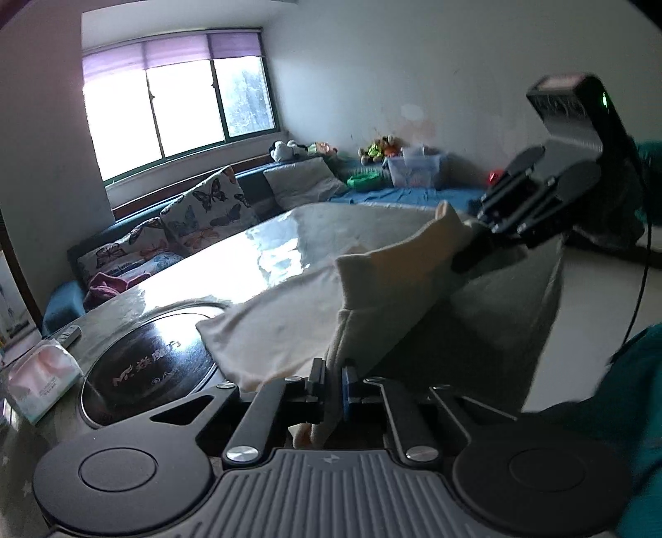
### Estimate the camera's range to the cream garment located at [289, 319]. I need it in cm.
36

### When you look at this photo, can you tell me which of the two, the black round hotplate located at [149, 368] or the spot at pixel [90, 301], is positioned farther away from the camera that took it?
spot at pixel [90, 301]

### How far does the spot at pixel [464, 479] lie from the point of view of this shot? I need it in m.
0.05

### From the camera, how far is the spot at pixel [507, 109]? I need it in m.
1.55

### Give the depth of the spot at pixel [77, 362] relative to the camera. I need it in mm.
359

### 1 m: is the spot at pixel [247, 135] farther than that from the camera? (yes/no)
yes

